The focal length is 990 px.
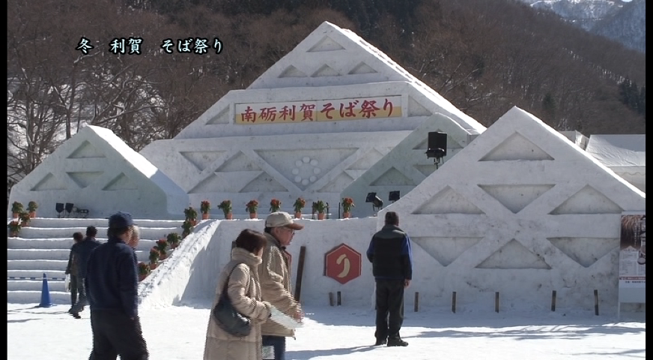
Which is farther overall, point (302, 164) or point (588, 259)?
point (302, 164)

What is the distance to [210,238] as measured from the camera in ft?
60.4

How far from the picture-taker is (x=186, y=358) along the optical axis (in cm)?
1056

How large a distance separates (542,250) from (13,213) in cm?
1065

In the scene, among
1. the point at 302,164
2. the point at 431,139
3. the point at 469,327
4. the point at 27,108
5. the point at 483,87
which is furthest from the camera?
the point at 483,87

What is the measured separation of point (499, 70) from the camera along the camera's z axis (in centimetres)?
5694

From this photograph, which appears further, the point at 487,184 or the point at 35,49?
the point at 35,49

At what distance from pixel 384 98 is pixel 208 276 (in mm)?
7263

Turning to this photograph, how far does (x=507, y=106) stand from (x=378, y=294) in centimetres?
4058

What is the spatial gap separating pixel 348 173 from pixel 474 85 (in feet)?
88.6

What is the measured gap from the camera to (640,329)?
13711 millimetres

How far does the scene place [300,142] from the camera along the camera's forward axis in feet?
78.1

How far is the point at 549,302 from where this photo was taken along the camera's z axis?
15.8 meters

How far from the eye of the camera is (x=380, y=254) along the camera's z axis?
11.5m

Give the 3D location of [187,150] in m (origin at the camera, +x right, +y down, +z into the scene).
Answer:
(-3.49, -0.74, 24.81)

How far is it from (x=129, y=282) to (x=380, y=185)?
13.6 metres

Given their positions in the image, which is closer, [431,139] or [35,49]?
[431,139]

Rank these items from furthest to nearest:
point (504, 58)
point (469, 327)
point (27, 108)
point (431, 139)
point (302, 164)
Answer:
point (504, 58) → point (27, 108) → point (302, 164) → point (431, 139) → point (469, 327)

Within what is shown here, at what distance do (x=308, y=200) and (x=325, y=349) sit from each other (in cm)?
1230

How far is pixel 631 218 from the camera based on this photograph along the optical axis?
50.1 feet

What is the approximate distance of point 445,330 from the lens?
13867 millimetres

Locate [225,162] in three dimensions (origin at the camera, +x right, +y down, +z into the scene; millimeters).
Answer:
(-2493, -436, 24422)

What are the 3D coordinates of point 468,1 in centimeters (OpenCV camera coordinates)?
(1123, -1413, 7806)
